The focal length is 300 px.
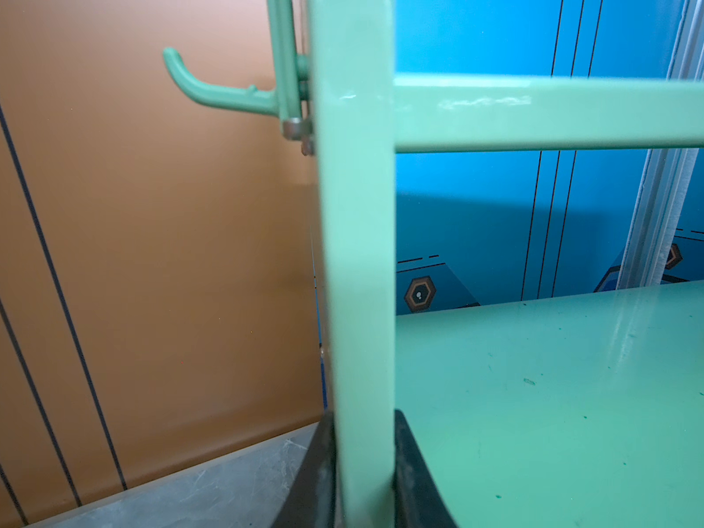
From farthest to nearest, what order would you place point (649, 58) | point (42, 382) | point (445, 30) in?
point (649, 58), point (445, 30), point (42, 382)

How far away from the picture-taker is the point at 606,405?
0.17m

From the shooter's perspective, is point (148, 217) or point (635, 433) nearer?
point (635, 433)

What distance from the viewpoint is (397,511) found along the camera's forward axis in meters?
0.06

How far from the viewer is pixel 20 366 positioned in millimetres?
249

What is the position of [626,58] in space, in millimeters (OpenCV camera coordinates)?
(385, -269, 394)

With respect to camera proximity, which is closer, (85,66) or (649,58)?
(85,66)

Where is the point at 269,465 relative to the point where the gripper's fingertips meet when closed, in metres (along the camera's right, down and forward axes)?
(-0.083, 0.134, 0.200)

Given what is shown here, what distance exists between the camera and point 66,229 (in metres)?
0.23

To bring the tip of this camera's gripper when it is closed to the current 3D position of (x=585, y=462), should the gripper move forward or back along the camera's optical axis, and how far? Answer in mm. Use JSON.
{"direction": "forward", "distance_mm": 46}

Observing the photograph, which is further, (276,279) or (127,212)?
(276,279)

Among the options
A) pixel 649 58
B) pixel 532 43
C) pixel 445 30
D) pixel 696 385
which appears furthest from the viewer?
pixel 649 58

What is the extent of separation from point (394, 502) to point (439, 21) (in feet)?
1.21

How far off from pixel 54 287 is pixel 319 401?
0.27 metres

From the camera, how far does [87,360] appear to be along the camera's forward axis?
0.27 m

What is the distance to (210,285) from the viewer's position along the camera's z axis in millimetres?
283

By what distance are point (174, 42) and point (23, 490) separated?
0.38m

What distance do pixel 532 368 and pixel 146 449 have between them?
35.9 centimetres

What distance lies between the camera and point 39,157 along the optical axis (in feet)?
0.71

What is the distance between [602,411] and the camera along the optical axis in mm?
166

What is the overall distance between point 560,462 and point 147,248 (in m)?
0.32

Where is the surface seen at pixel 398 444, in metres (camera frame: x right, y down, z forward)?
(0.011, 0.038, 0.067)

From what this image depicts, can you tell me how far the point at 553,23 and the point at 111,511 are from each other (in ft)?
2.14

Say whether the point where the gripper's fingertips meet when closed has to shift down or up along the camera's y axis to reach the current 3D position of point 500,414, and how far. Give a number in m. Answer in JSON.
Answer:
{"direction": "down", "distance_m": 0.032}

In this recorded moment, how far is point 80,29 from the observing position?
206mm

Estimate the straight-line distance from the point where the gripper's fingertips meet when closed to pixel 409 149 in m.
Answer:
0.08

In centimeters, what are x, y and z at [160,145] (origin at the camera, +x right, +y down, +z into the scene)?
(-15.2, -8.8, 24.0)
